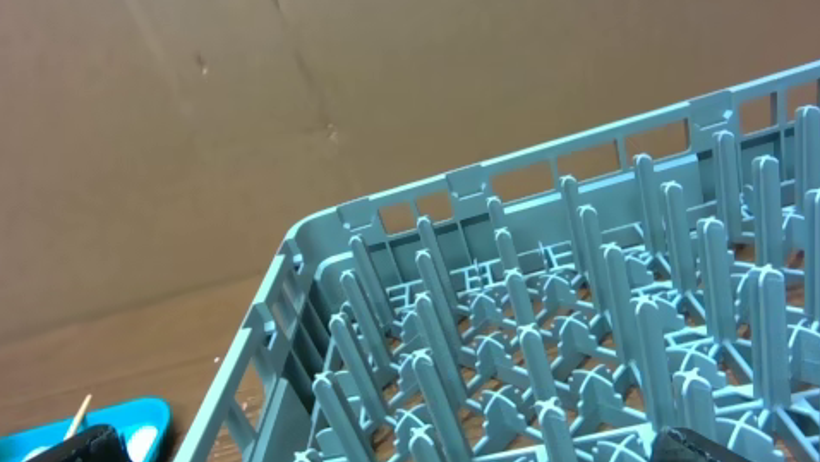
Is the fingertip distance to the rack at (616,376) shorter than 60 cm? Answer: yes
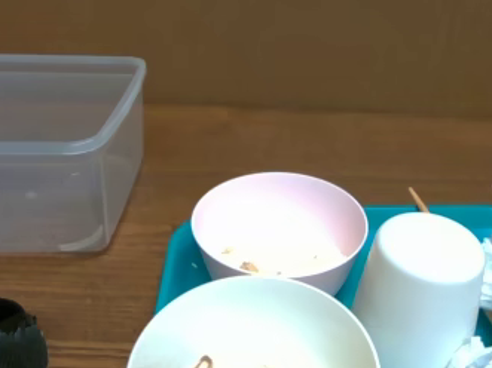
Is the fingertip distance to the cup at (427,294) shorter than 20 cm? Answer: yes
